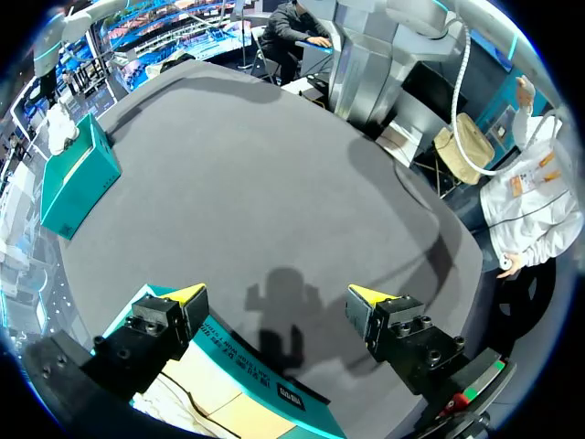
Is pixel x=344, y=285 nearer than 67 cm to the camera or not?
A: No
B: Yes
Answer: B
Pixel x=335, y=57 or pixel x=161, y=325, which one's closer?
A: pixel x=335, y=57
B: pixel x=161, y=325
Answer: B
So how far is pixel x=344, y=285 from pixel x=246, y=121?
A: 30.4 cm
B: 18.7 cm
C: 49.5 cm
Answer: C
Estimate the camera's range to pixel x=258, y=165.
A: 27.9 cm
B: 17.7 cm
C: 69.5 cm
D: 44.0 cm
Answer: D
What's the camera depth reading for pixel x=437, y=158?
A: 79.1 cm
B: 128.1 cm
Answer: B
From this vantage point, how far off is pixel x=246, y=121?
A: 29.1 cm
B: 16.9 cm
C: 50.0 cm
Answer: C
